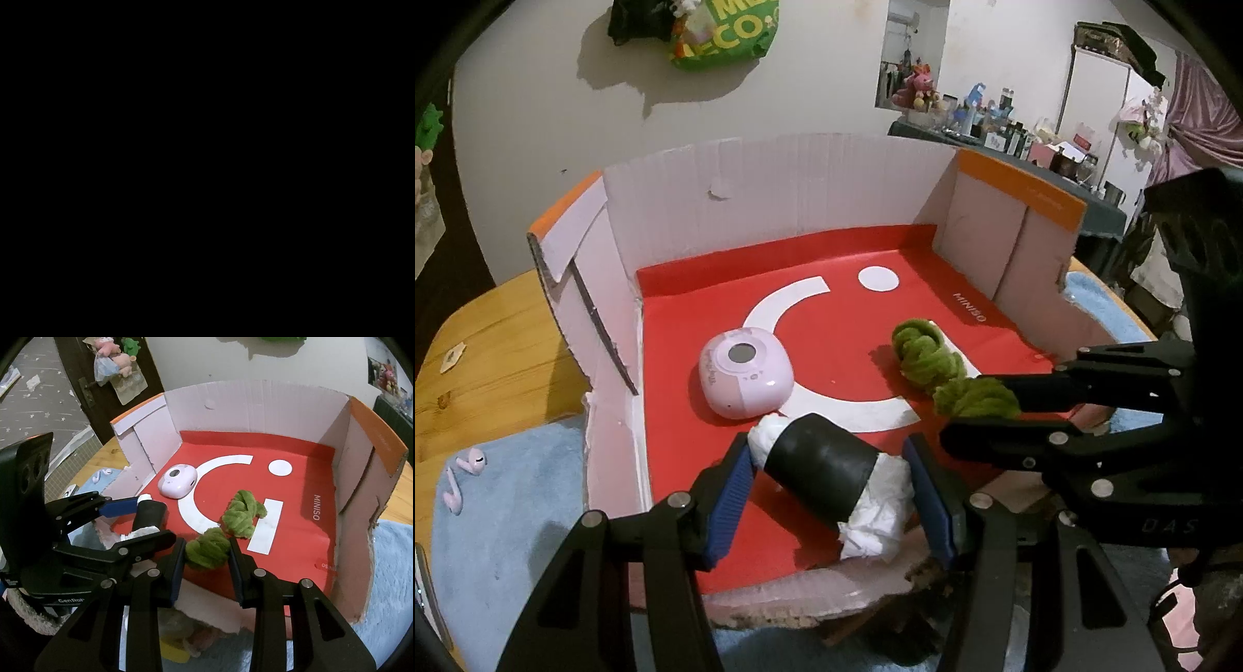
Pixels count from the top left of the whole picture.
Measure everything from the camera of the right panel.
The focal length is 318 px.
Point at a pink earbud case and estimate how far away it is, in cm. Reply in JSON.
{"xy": [745, 373], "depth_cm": 14.0}
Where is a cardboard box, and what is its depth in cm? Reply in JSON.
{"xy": [776, 187], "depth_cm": 19.6}
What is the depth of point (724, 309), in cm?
20.6
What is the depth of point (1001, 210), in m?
0.201
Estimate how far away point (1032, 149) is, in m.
1.005
